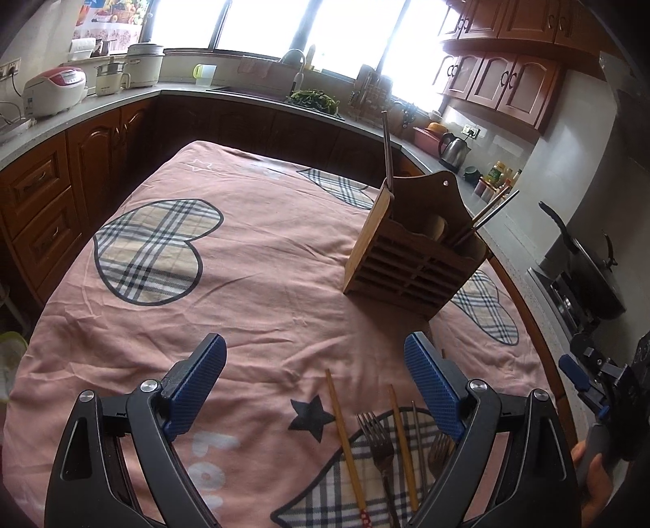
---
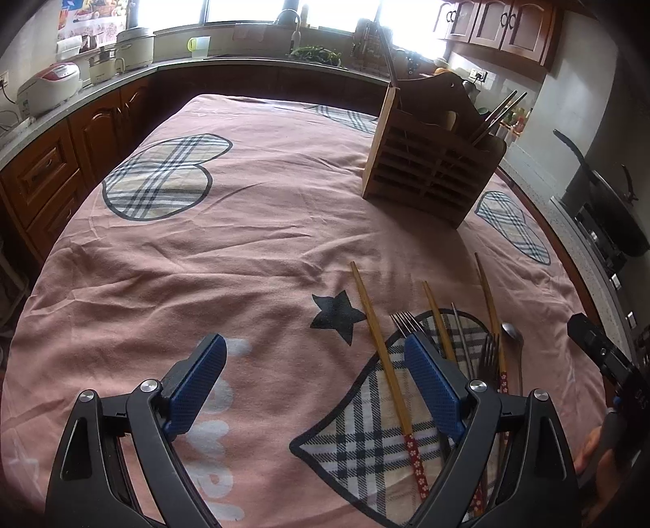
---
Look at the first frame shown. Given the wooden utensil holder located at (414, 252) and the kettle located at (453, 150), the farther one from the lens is the kettle.
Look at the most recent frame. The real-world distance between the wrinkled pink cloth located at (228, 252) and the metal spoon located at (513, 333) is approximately 11 inches.
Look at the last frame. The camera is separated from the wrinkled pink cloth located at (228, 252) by 8 inches.
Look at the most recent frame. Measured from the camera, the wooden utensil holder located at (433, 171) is 10 inches away.
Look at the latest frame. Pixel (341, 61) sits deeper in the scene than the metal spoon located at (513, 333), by 41 inches.
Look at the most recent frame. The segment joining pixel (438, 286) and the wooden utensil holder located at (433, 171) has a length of 5 inches.
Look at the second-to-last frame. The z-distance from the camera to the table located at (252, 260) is 12 inches.
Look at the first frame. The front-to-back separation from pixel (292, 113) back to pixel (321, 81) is 11 inches.
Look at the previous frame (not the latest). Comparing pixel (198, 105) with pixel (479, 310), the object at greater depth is pixel (198, 105).
